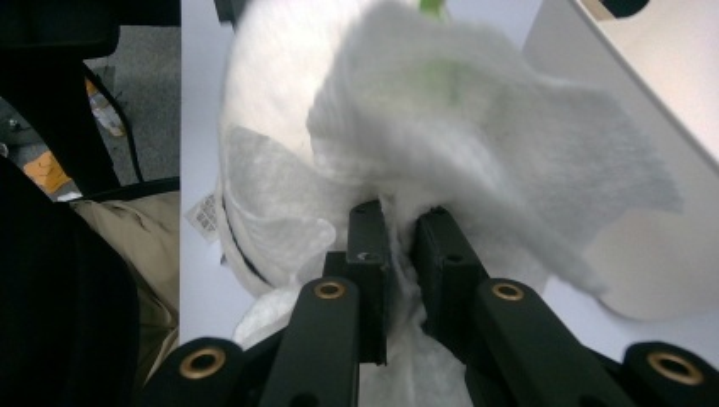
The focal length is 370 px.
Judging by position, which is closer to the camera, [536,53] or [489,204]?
[489,204]

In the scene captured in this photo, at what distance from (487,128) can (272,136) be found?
68 mm

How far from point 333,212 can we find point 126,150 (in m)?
1.302

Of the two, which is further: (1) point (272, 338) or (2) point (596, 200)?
(2) point (596, 200)

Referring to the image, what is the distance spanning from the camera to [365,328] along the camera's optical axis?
80 mm

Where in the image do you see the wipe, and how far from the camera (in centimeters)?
[473, 128], 9.6 centimeters

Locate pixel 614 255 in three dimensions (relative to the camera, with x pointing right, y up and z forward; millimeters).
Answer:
(183, -37, 263)

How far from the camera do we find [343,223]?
0.119 m

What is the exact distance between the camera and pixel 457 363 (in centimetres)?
8.3

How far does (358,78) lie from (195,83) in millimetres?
377

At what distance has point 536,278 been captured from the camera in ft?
0.397

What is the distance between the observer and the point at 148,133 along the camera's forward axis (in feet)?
4.020

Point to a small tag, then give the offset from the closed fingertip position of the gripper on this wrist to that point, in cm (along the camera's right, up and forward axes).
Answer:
[202,217], offset (-14.6, -0.6, 21.0)

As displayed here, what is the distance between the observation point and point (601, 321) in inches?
11.13

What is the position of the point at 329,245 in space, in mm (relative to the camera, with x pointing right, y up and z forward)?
(-9, -13, 112)

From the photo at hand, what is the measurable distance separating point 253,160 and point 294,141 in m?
0.015

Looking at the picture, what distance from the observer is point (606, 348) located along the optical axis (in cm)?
27.2

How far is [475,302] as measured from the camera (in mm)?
71

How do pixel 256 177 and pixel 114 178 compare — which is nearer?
pixel 256 177
